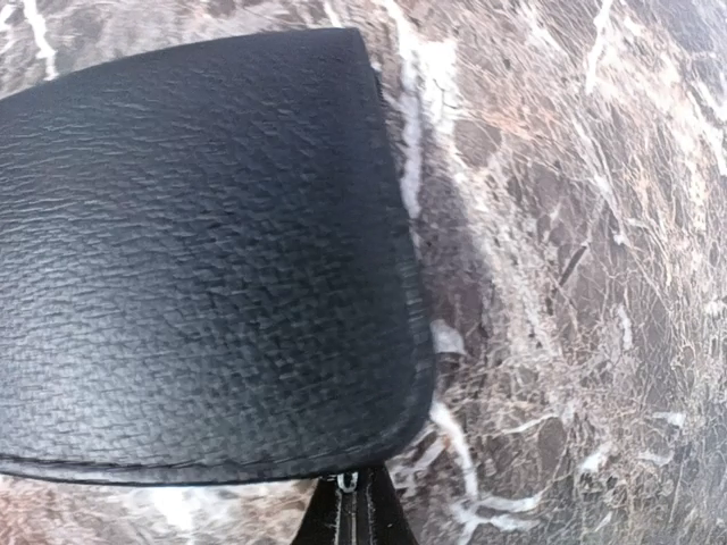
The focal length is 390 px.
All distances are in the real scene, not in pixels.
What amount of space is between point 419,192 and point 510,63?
0.062 metres

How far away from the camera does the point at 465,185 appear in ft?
0.357

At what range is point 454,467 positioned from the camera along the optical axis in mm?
103

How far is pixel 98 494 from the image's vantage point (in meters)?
0.093

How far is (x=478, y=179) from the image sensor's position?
0.359ft

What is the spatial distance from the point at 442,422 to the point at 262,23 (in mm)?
137

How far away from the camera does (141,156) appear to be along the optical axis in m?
0.068

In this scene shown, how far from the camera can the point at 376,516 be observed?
65 millimetres

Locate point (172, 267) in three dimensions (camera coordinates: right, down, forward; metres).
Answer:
(-0.032, -0.001, 0.064)

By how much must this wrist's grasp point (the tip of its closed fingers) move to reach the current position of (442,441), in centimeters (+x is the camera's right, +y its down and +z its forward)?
(2.5, -0.4, 0.9)

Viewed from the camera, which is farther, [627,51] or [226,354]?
[627,51]

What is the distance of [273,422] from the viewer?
0.059 m

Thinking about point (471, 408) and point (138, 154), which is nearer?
point (138, 154)

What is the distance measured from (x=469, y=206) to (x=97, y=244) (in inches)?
3.75

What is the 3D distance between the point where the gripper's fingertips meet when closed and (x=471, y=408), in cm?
3.8

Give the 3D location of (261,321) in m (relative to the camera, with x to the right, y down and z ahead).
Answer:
(-0.015, 0.008, 0.063)

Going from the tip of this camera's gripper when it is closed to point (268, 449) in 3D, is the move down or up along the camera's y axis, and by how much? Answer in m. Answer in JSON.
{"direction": "up", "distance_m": 0.023}

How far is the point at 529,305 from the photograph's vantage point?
0.354ft

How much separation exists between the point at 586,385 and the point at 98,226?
0.461ft

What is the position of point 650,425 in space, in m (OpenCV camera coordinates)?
(0.112, 0.057, 0.109)

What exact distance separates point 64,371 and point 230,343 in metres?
0.035

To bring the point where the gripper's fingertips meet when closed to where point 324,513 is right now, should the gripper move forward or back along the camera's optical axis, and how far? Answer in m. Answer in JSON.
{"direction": "back", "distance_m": 0.028}

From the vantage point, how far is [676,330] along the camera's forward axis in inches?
4.42

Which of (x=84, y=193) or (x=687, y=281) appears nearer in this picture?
(x=84, y=193)

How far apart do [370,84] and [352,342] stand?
0.181ft
